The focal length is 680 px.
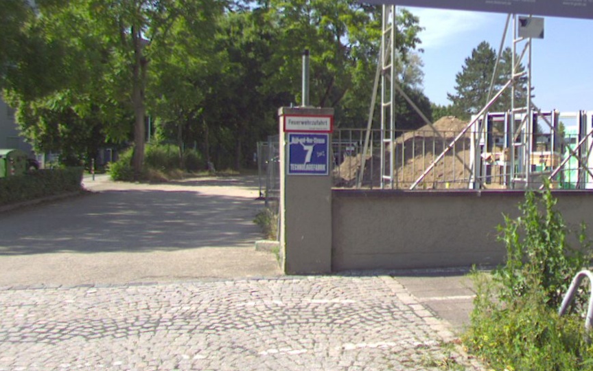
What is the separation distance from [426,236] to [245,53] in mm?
38573

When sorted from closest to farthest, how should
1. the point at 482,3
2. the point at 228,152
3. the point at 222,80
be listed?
the point at 482,3 < the point at 222,80 < the point at 228,152

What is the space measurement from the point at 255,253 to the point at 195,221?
6400mm

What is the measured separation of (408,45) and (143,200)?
53.4 ft

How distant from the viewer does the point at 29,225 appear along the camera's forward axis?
48.4 feet

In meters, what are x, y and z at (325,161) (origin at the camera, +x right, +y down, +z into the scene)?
(0.37, -0.29, 8.25)

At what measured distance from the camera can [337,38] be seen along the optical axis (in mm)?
33348

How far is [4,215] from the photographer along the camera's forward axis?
17088mm

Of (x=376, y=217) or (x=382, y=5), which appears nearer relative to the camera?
(x=376, y=217)

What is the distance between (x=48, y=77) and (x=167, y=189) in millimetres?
11666

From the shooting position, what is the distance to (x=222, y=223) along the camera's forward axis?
15.5m

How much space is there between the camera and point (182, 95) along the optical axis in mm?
37640

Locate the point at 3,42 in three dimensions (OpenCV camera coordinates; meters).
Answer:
(-7.43, -3.60, 18.79)

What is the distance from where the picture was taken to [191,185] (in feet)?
115

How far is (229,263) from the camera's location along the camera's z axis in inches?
357

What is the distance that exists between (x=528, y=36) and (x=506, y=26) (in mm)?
707

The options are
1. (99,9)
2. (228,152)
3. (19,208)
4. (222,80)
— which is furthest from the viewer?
(228,152)

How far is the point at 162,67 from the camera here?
1347 inches

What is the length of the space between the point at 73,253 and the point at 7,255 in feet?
2.79

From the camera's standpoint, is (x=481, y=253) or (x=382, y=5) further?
(x=382, y=5)

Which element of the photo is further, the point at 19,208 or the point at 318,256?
the point at 19,208

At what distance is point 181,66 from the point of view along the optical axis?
38.6 metres

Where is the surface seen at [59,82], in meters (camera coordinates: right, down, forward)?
(-6.63, -2.86, 20.57)
